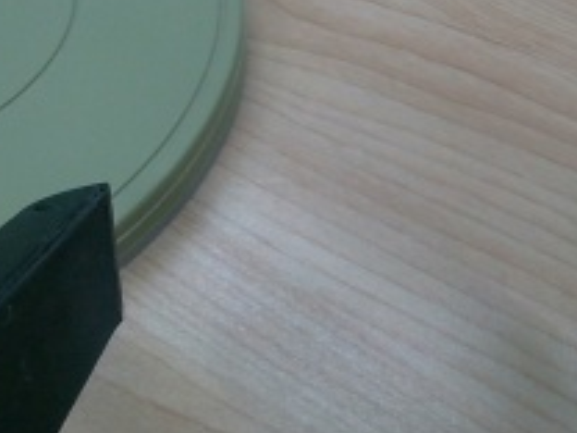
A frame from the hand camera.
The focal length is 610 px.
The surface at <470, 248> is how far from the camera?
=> 13.0 centimeters
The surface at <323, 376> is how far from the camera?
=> 11.9 centimeters
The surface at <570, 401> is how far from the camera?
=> 11.6 centimeters
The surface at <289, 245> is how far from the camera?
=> 13.2 centimeters
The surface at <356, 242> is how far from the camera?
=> 13.2 centimeters
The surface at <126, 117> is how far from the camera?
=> 13.0 centimeters
